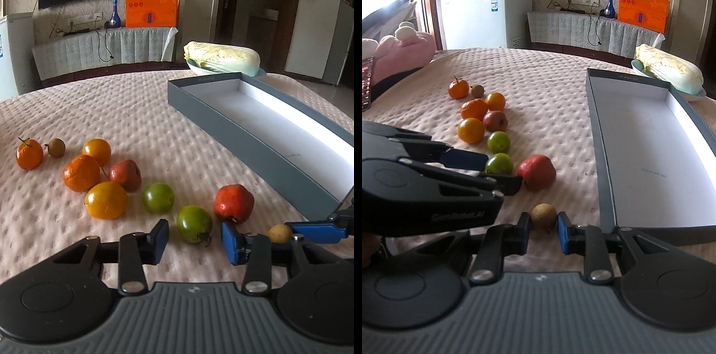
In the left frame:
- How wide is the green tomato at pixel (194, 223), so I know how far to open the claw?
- 2.7 centimetres
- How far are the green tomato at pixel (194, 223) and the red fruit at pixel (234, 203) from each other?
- 3.5 centimetres
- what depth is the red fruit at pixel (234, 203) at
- 16.2 centimetres
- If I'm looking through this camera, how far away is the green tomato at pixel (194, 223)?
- 15.3 centimetres
